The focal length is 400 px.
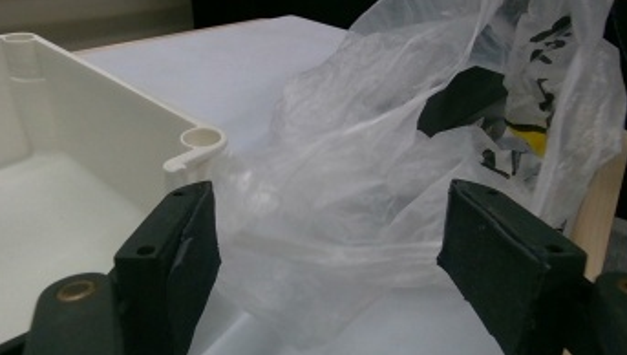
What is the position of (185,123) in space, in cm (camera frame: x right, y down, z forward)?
(-5.7, -2.4, 17.3)

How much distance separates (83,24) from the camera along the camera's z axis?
1417 millimetres

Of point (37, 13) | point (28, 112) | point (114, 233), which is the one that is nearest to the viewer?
point (114, 233)

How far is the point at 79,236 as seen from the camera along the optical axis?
210mm

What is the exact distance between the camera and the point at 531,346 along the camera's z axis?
71mm

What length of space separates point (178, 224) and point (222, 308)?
12.5 cm

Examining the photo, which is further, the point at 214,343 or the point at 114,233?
the point at 114,233

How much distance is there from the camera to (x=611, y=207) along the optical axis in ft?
1.03

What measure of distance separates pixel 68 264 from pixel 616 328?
0.716ft

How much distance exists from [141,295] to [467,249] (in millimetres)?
68

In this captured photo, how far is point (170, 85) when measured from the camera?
1.296 feet

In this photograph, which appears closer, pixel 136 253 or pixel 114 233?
pixel 136 253

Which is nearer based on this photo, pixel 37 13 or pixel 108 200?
pixel 108 200

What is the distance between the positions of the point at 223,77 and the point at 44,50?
0.683 ft

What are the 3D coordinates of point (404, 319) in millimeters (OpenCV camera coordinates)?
(46, 71, 200)

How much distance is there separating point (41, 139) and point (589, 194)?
410 mm

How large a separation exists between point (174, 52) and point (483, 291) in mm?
477

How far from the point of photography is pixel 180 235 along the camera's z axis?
2.96 inches

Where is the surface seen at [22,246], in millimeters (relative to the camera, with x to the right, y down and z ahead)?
(-155, 37, 200)

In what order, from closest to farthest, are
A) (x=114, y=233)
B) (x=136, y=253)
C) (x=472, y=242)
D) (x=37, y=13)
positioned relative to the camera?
(x=136, y=253), (x=472, y=242), (x=114, y=233), (x=37, y=13)

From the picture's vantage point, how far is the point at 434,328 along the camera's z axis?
7.77 inches

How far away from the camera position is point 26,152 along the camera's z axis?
0.855 ft

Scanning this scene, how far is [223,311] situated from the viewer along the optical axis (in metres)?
0.19
